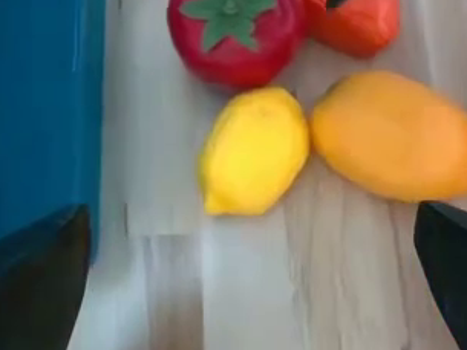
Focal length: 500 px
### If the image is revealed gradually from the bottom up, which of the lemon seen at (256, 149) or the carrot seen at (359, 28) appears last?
the carrot

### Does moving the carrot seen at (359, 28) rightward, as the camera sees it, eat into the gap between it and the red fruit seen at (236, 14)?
no

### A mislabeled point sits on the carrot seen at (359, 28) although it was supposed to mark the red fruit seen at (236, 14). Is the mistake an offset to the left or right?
right

